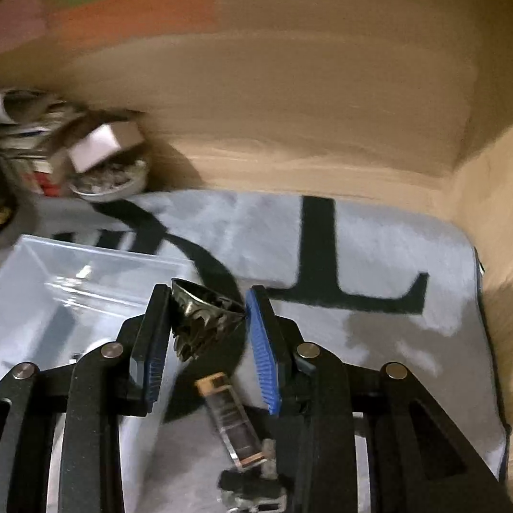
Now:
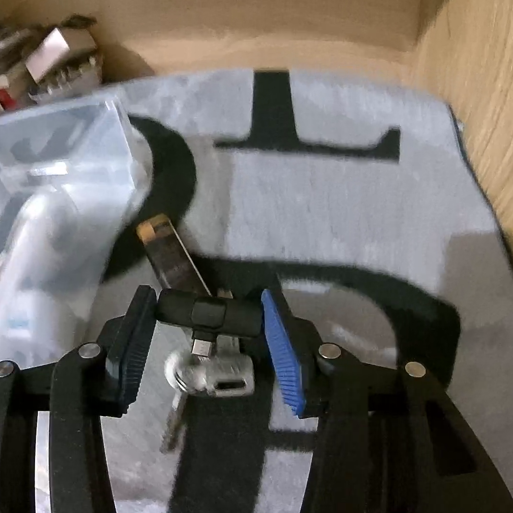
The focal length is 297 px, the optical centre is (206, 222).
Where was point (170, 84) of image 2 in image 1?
[220, 203]
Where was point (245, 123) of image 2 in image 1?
[293, 268]
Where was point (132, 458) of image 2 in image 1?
out of view
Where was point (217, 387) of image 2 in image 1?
[258, 509]
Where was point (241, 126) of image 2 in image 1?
[289, 272]
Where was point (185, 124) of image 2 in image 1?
[236, 261]
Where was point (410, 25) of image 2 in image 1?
[450, 153]
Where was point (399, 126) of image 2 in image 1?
[428, 272]
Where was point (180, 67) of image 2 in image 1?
[226, 177]
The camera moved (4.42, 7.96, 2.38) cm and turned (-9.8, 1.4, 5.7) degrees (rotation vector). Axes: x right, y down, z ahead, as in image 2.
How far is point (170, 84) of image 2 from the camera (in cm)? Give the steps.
In image 1: (220, 203)
Lens distortion: too large to triangulate
Estimated depth ≈ 32.2 cm
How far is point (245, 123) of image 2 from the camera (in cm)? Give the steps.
In image 1: (293, 268)
Lens distortion: too large to triangulate
Estimated depth ≈ 26.3 cm
